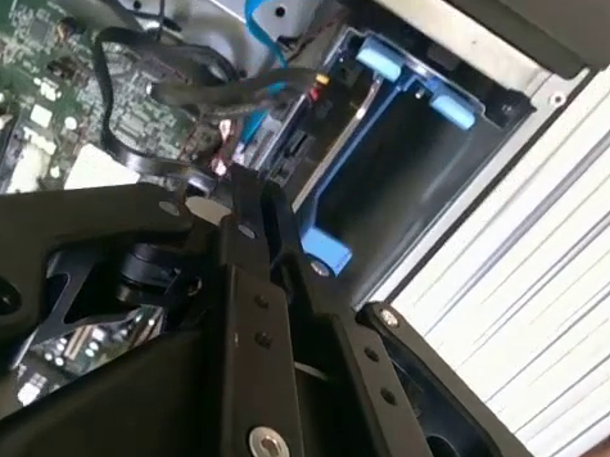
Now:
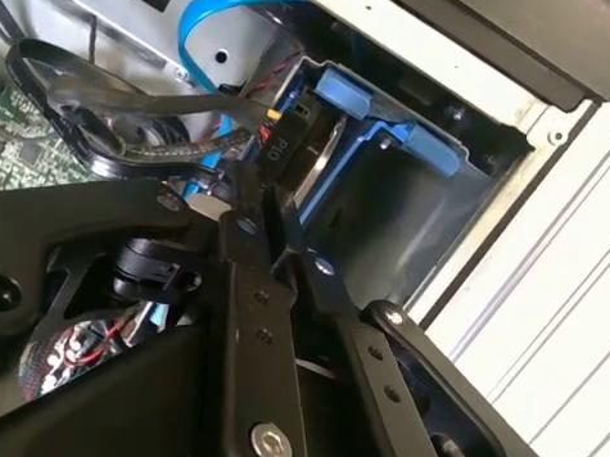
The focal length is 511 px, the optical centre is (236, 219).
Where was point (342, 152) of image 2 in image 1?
[380, 102]
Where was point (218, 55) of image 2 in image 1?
[278, 10]
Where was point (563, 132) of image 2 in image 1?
[562, 96]
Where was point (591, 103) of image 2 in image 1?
[588, 71]
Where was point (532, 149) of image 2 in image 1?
[534, 109]
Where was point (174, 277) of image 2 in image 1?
on the gripper
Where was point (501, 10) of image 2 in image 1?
out of view
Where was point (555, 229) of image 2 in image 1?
[590, 160]
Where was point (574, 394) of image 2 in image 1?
[593, 309]
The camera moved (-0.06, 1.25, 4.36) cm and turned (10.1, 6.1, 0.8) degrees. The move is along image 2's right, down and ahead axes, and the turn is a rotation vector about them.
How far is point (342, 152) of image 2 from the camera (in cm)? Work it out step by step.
Same point in image 1: (380, 102)
Lens distortion: small
Without the rotation = (380, 102) rotated by (-10.1, -6.1, -0.8) degrees = (319, 194)
Shift in y = 194 − 152 = 42 px
Pixels from centre = 194 − 219 = -25 px
Depth = (focal length × move down − pixels from centre × move ahead) ÷ shift = (511 × 1.25 − (-25) × 4.36) ÷ 42 = (638.75 − (-109)) ÷ 42 = 747.75 ÷ 42 = 17.8 cm
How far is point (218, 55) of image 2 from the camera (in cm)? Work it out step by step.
Same point in image 1: (278, 10)
Lens distortion: small
Without the rotation = (278, 10) rotated by (-10.1, -6.1, -0.8) degrees = (220, 109)
Shift in y = 109 − 55 = 54 px
Pixels from centre = 109 − 219 = -110 px
Depth = (focal length × move down − pixels from centre × move ahead) ÷ shift = (511 × 1.25 − (-110) × 4.36) ÷ 54 = (638.75 − (-479.6)) ÷ 54 = 1118.35 ÷ 54 = 20.7 cm
